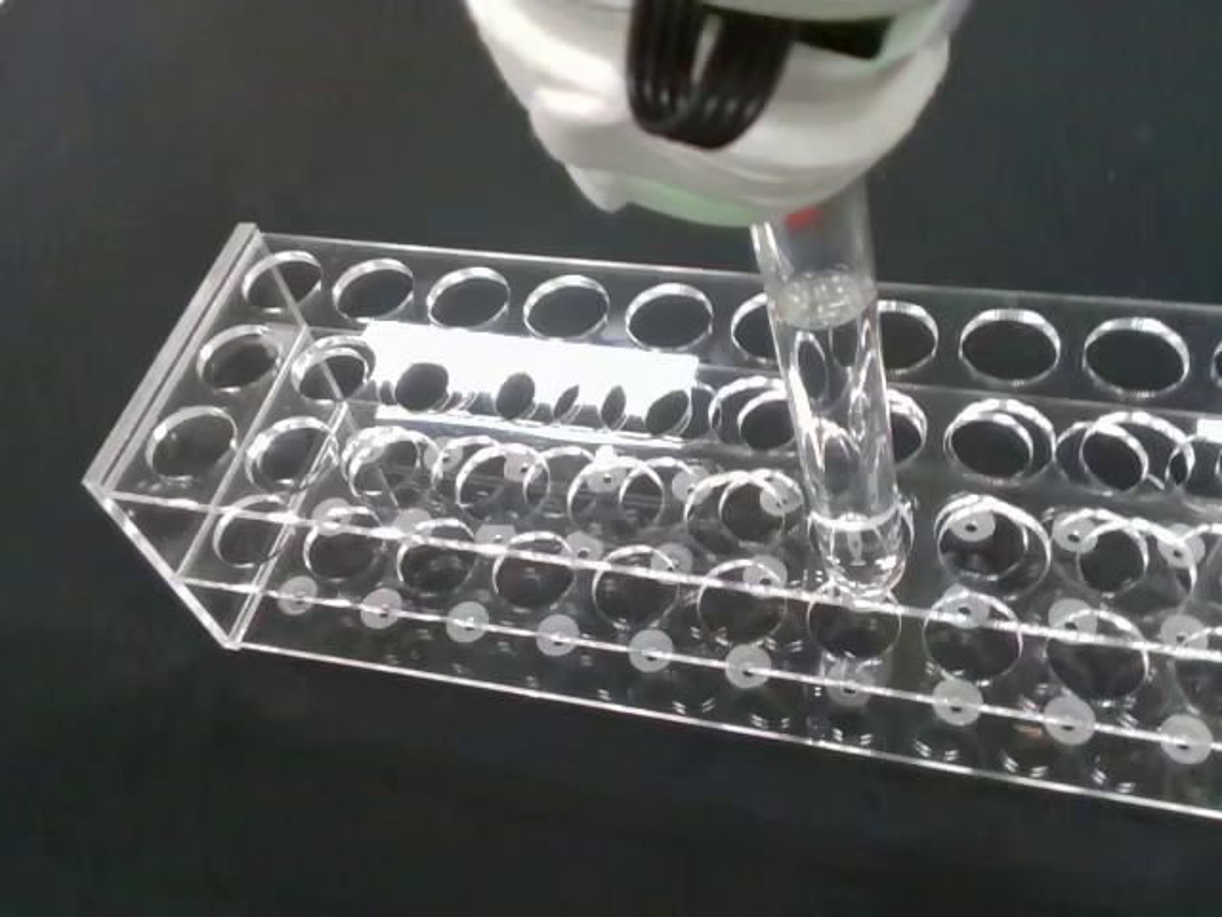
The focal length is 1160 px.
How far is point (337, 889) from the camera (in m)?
0.259
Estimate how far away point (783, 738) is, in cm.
26.6
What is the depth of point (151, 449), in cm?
25.3
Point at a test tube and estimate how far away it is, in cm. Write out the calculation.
Position in the image: (839, 411)
Edges: (787, 398), (885, 386)
Apparent span = sqrt((885 - 787)**2 + (398 - 386)**2) = 99 px
Real span ~ 1.7 cm
Depth = focal length * real span / apparent span = 1160 * 1.7 / 99 = 19.9 cm
